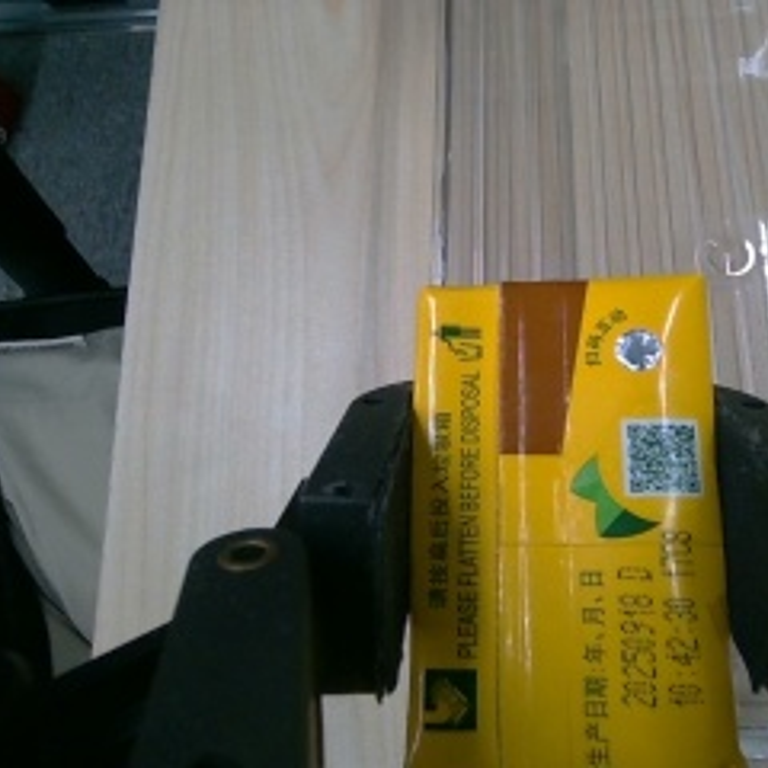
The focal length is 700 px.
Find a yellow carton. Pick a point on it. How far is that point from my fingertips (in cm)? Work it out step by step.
Where the fingertips would meet: at (540, 437), depth ≈ 11.2 cm
Yellow carton: at (568, 590), depth ≈ 7.4 cm
Ahead = object depth − fingertip depth = 7.4 − 11.2 = -3.8 cm
Right of the fingertips ≈ 0.0 cm
Down from the fingertips ≈ 1.4 cm
Total distance = √(ahead² + right² + down²) = √((-3.8)² + 0.0² + 1.4²) = 4.0 cm
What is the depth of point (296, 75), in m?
0.250
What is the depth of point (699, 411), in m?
0.079
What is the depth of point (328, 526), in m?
0.067
